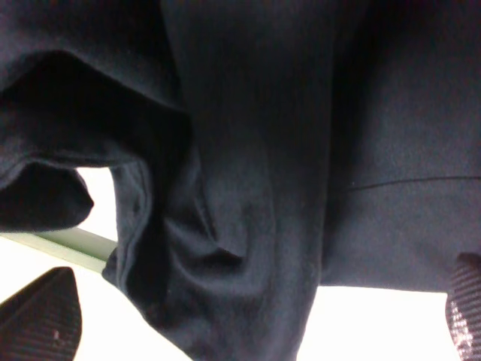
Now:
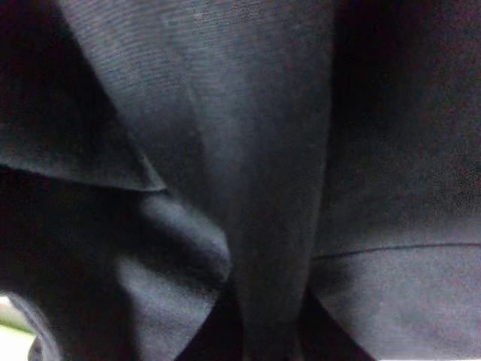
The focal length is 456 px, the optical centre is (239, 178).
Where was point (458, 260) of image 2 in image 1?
[467, 193]
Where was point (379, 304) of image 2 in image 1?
[402, 235]
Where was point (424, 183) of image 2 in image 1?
[439, 124]
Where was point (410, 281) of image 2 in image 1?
[428, 213]
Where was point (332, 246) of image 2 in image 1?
[364, 180]
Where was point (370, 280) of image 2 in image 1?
[395, 212]
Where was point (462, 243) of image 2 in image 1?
[470, 178]
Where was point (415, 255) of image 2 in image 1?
[432, 188]
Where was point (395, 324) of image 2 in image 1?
[415, 255]
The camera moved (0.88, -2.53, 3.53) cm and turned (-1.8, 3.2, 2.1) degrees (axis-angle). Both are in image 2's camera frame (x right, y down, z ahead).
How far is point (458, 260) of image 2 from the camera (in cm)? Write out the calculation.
In image 1: (467, 193)
Lens distortion: small
With the camera's turn undone = (467, 193) rotated by (1.8, -3.2, -2.1) degrees = (436, 171)
Shift in y = 171 − 260 = -89 px
Pixels from centre = 171 − 178 = -7 px
Depth = (focal length × move down − pixels from centre × move ahead) ÷ shift = (456 × (-2.53) − (-7) × 3.53) ÷ (-89) = (-1153.68 − (-24.71)) ÷ (-89) = -1128.97 ÷ (-89) = 12.7 cm
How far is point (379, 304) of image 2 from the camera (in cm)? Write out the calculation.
In image 1: (402, 235)
Lens distortion: small
With the camera's turn undone = (402, 235) rotated by (1.8, -3.2, -2.1) degrees = (375, 214)
Shift in y = 214 − 304 = -90 px
Pixels from centre = 214 − 178 = 36 px
Depth = (focal length × move down − pixels from centre × move ahead) ÷ shift = (456 × (-2.53) − 36 × 3.53) ÷ (-90) = (-1153.68 − 127.08) ÷ (-90) = -1280.76 ÷ (-90) = 14.2 cm
